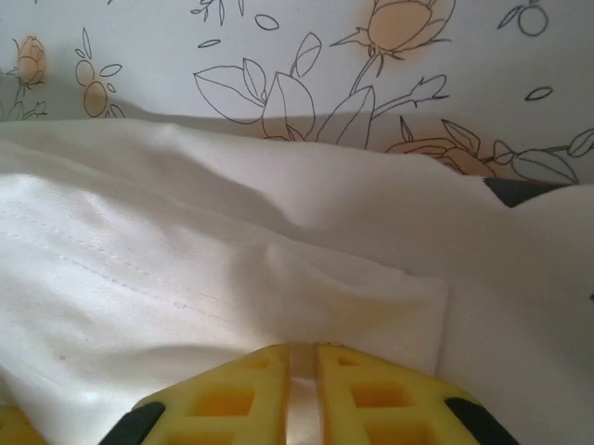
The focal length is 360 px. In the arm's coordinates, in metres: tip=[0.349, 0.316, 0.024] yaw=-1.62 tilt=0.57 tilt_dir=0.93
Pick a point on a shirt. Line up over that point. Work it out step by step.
Shirt: pixel (279, 269)
Spot straight below the gripper: (304, 360)
Error right in the picture ≈ -0.006 m
Error up in the picture ≈ 0.024 m
Picture right, in the arm's axes = (cos(yaw), sin(yaw)) = (cos(-1.62), sin(-1.62)) = (-0.049, -0.999)
Picture up, in the arm's axes = (-sin(yaw), cos(yaw)) = (0.999, -0.049)
Move = error right × picture right + error up × picture up = -0.006 × (-0.049, -0.999) + 0.024 × (0.999, -0.049) = (0.024, 0.005) m
Target = tip + move = (0.349, 0.316) + (0.024, 0.005) = (0.373, 0.321) m
Length of the move = √(0.024² + 0.005²) = 0.025 m
Already lined up (within 0.02 m)? 0.025 ≥ 0.02, so no
